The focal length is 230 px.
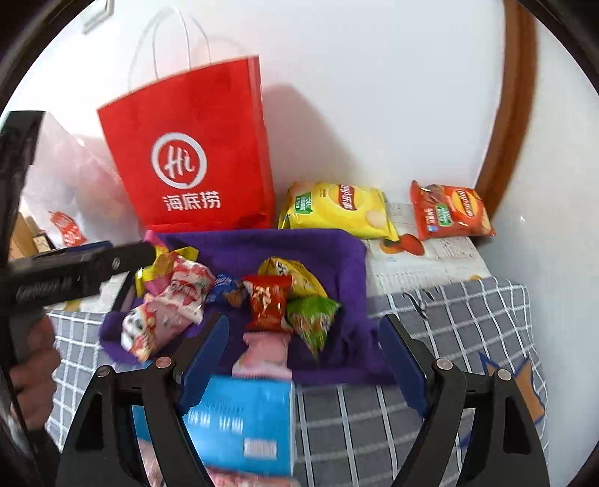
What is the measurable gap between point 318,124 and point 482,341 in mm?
415

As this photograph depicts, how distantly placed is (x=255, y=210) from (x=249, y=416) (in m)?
0.251

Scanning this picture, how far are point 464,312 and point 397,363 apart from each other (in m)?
0.259

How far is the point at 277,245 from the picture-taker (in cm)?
33.4

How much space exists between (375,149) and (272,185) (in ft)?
0.638

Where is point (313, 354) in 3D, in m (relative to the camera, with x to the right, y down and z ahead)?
(0.010, 0.105, 0.228)

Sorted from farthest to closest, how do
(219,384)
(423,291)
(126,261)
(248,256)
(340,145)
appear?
(340,145)
(248,256)
(423,291)
(219,384)
(126,261)

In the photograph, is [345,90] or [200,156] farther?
[345,90]

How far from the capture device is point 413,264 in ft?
1.082

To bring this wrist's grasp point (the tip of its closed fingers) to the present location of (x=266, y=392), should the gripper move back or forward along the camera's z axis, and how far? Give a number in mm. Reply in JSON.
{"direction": "forward", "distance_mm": 33}

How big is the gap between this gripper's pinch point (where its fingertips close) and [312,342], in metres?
0.103

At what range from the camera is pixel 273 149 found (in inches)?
14.31

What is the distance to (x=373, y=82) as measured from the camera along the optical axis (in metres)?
0.281

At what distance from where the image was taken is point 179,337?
0.240 meters

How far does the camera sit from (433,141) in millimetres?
352

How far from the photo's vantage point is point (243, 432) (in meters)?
0.137

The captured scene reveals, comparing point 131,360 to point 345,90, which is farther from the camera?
point 345,90

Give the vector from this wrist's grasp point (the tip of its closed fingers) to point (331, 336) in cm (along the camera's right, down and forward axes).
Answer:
(2.8, 5.2, 11.0)

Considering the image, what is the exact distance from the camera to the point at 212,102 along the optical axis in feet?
0.640

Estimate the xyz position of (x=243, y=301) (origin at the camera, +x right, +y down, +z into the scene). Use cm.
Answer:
(-7.5, 5.7, 27.7)

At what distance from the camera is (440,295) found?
278 millimetres

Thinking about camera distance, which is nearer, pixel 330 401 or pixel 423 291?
pixel 330 401

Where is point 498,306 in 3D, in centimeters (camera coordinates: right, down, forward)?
(30.8, 8.3, 26.2)

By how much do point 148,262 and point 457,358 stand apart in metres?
0.333

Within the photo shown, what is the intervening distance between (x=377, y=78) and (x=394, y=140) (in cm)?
12.0

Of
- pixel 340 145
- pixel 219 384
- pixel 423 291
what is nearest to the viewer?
pixel 219 384

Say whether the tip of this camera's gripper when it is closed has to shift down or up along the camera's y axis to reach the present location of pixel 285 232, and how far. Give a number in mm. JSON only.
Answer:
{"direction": "up", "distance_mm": 68}
